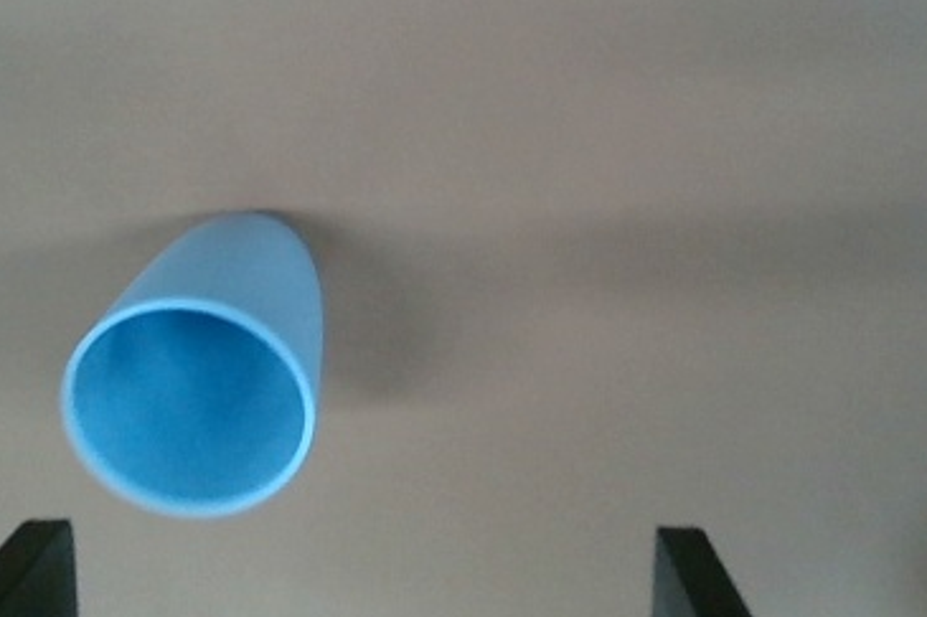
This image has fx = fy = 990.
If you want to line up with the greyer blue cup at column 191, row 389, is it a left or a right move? left
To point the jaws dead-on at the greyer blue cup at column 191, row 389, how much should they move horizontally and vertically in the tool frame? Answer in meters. 0.079 m left, then 0.037 m down
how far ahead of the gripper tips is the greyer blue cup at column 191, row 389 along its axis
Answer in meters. approximately 0.200 m
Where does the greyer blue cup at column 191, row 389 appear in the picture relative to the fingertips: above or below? above
